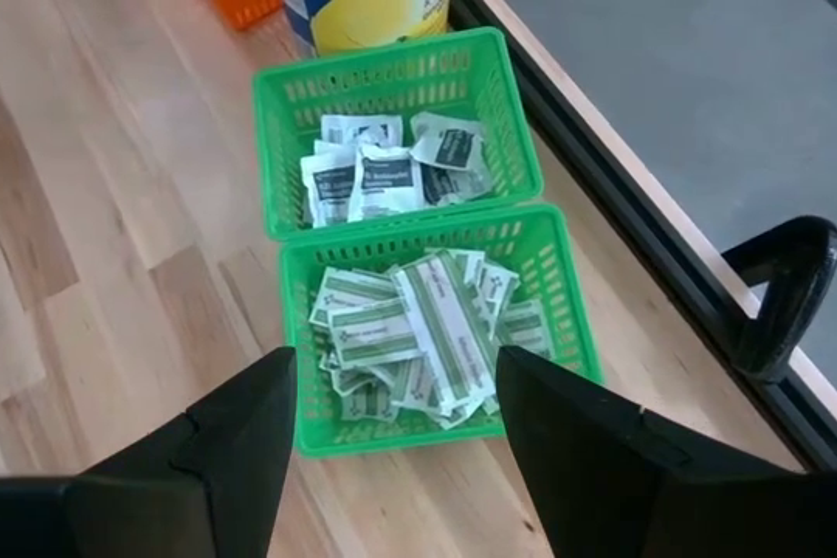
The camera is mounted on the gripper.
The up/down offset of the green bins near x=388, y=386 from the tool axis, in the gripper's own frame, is 11 centimetres down.
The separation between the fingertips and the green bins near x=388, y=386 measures 19 centimetres.
